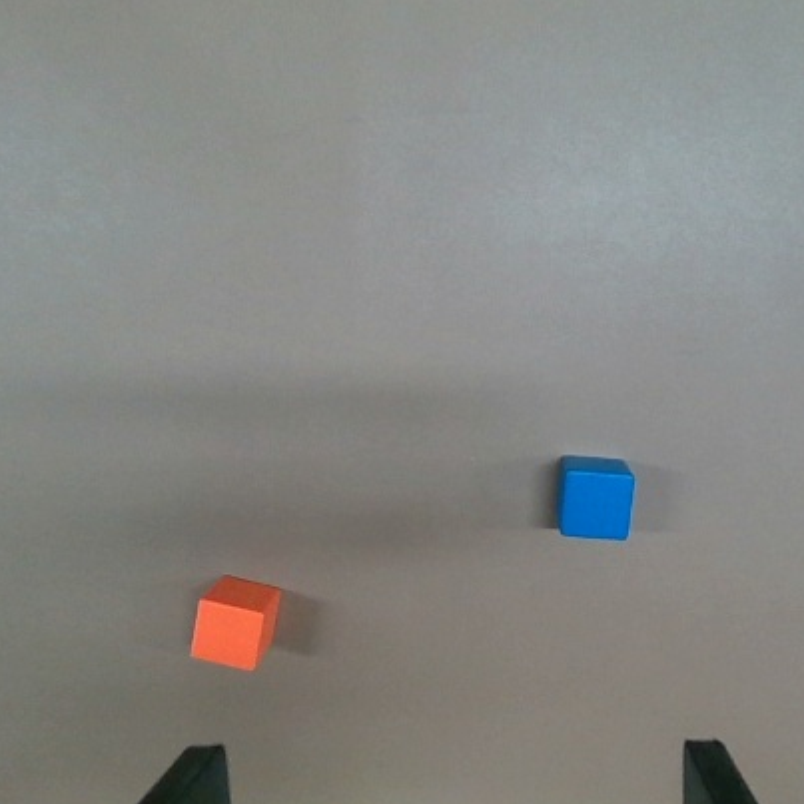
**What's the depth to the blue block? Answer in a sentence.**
The photo places the blue block at a depth of 0.546 m.

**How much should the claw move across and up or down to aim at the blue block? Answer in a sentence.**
Centering the claw on the blue block means moving it 0.078 m to the right and 0.007 m up.

